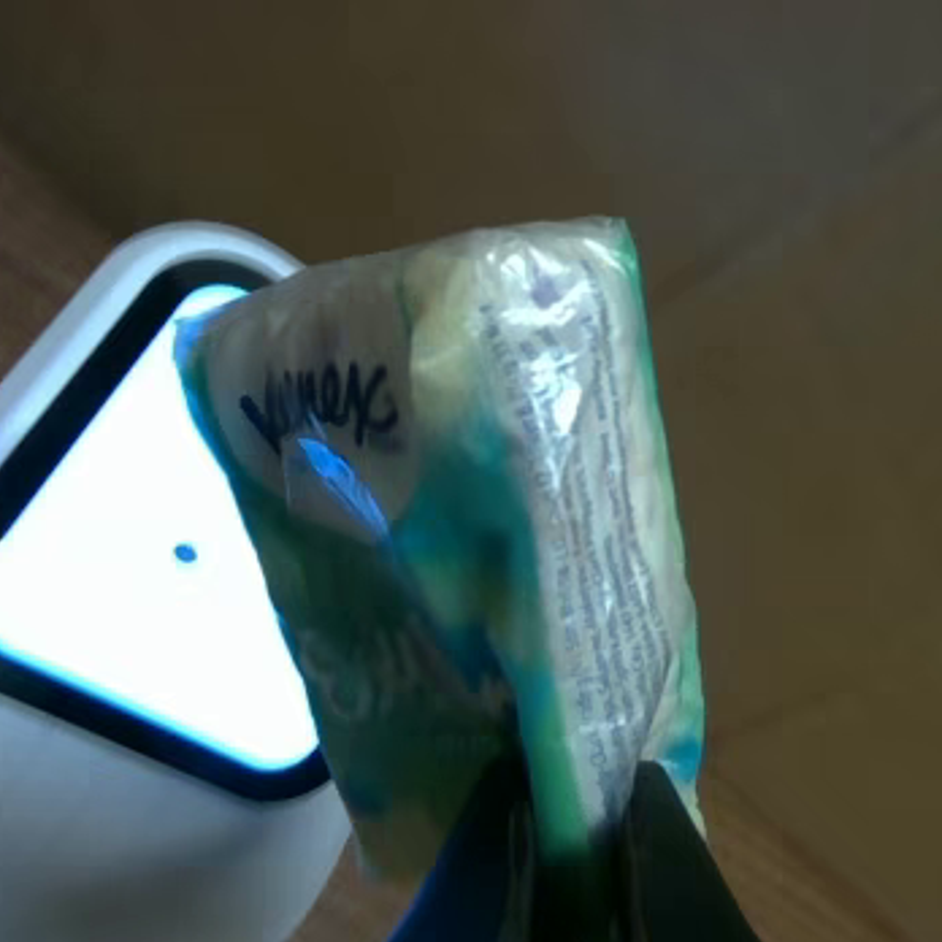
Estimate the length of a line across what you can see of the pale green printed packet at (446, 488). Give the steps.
Actual size ≈ 4.8 cm
Endpoints: (394, 252), (505, 751)
Apparent size = √((505 − 394)² + (751 − 252)²) = 511 px
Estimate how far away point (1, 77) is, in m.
0.251
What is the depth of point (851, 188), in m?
0.205
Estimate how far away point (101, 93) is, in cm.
24.6
